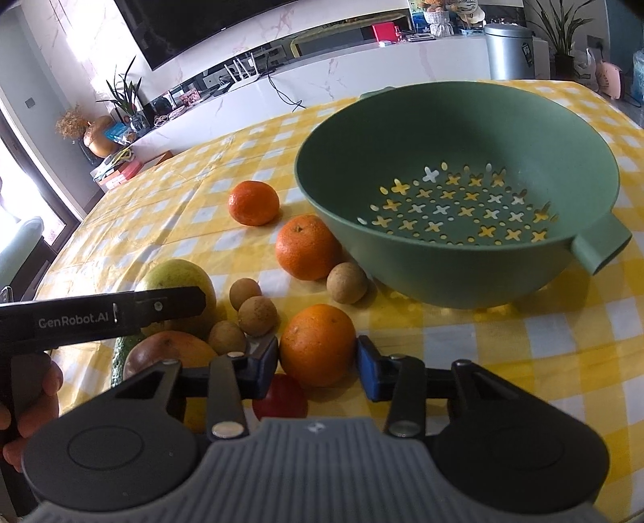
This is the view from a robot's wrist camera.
In this image, is pixel (472,266) over 0.06m away from the camera? (yes/no)
Answer:
Yes
please estimate depth for pixel (170,136)
Answer:
Roughly 1.734m
Tell me how far into the scene pixel (543,211) sits, measured from the camera.
Answer:
Roughly 0.177m
What is the depth value of pixel (475,216)?
Answer:
Roughly 0.204m
Estimate the distance between the camera and pixel (403,371).
Answer:
Roughly 0.086m
Ranking pixel (172,241) and pixel (361,389) by distance from the camera, which comes out farther?
Answer:
Pixel (172,241)
